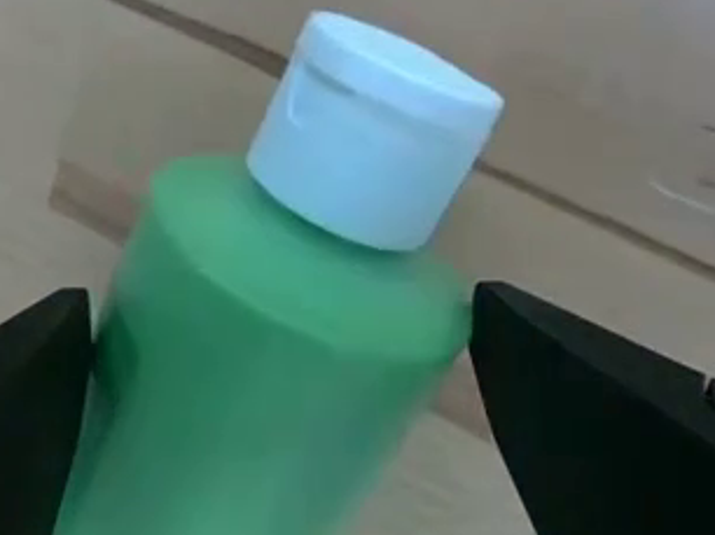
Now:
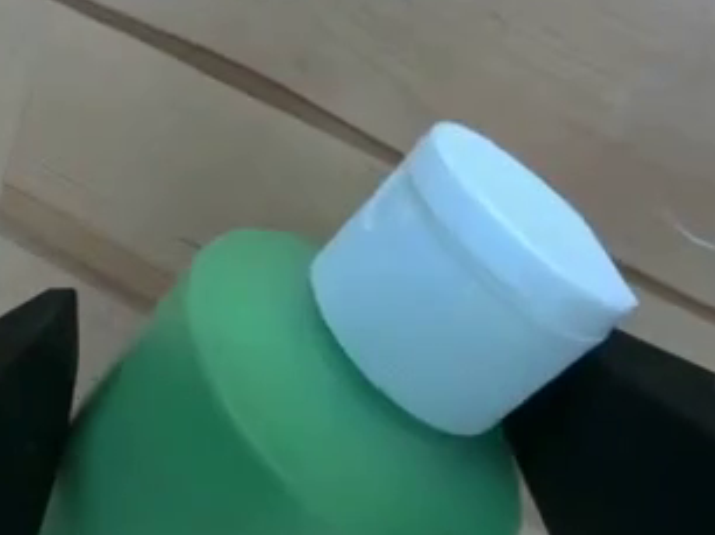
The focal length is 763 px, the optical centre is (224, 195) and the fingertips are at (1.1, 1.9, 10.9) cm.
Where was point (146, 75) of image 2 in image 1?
[181, 61]
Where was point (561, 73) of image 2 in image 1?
[545, 49]
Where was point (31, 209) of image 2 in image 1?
[90, 188]
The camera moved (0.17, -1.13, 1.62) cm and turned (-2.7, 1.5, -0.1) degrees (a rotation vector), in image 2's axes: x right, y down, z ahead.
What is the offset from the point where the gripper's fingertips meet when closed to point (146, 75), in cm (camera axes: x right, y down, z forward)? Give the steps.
In image 1: (181, 61)
Lens distortion: small
With the camera's turn undone = (181, 61) rotated by (2.7, -1.5, 0.1) degrees = (161, 23)
Shift in y = 23 − 75 = -52 px
Pixels from centre = 23 − 195 = -172 px
Depth = (focal length × move down − pixels from centre × move ahead) / shift = (763 × (-1.13) − (-172) × 1.62) / (-52) = (-862.19 − (-278.64)) / (-52) = -583.55 / (-52) = 11.2 cm
Right of the camera = (x − centre x) × depth / focal length = (146 − 224) × 11.2 / 763 = -1.1 cm
Down from the camera = (y − centre y) × depth / focal length = (75 − 195) × 11.2 / 763 = -1.8 cm
Offset = (right, down, depth) − fingertips = (-1.1, -1.8, 11.2) − (1.1, 1.9, 10.9) = (-2.2, -3.7, 0.3) cm
Between the fingers? no
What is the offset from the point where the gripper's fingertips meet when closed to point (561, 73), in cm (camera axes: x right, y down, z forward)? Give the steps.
In image 1: (545, 49)
Lens distortion: small
With the camera's turn undone = (545, 49) rotated by (2.7, -1.5, 0.1) degrees = (525, 14)
Shift in y = 14 − 73 = -59 px
Pixels from centre = 14 − 195 = -181 px
Depth = (focal length × move down − pixels from centre × move ahead) / shift = (763 × (-1.13) − (-181) × 1.62) / (-59) = (-862.19 − (-293.22)) / (-59) = -568.97 / (-59) = 9.6 cm
Right of the camera = (x − centre x) × depth / focal length = (561 − 224) × 9.6 / 763 = 4.2 cm
Down from the camera = (y − centre y) × depth / focal length = (73 − 195) × 9.6 / 763 = -1.5 cm
Offset = (right, down, depth) − fingertips = (4.2, -1.5, 9.6) − (1.1, 1.9, 10.9) = (3.1, -3.4, -1.3) cm
Between the fingers? no
